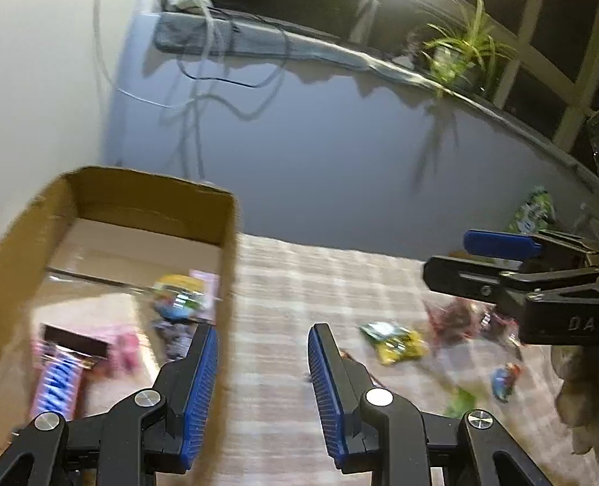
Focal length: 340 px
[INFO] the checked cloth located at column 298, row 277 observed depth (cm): 33.4
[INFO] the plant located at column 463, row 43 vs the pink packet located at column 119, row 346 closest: pink packet
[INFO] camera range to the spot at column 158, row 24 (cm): 49.6
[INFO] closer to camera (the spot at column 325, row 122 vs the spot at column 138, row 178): spot at column 138, row 178
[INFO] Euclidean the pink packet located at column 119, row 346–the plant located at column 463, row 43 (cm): 89.6
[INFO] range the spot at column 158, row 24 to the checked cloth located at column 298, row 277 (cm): 53.2
